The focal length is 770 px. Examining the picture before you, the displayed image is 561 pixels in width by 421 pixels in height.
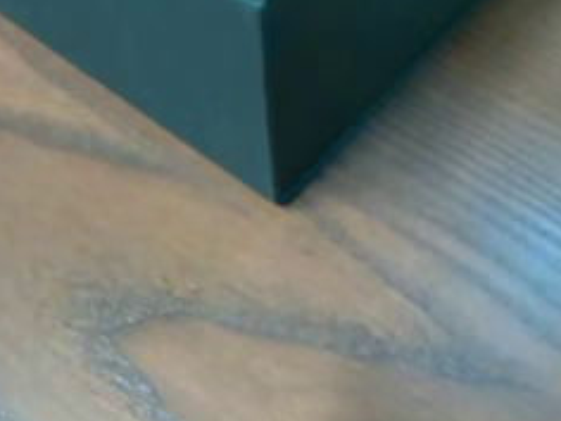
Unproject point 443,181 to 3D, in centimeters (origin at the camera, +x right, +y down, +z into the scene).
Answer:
(4.8, -0.8, 22.2)

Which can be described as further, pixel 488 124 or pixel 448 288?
pixel 488 124

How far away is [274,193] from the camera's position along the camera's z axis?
21.4cm

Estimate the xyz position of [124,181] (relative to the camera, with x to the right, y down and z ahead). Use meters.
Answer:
(-0.043, -0.008, 0.226)

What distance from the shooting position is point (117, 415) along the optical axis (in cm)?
19.2

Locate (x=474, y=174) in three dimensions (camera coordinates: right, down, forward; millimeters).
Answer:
(58, -11, 223)

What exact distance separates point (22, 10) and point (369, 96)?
10.8cm

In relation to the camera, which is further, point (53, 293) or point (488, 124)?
point (488, 124)

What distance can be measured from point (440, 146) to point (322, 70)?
0.054 m

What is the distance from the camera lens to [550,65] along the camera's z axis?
0.797 feet

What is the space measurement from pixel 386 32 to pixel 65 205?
10.1cm

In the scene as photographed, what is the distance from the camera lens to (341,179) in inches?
8.80

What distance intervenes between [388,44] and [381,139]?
29mm

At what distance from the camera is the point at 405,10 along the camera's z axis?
0.213m

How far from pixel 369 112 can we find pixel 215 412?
100 mm

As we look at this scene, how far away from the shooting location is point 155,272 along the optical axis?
21.1 cm

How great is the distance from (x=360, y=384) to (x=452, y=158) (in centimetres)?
7.5

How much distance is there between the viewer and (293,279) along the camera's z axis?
0.683ft

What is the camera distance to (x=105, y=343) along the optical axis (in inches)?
7.93

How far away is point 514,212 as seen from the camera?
0.707ft
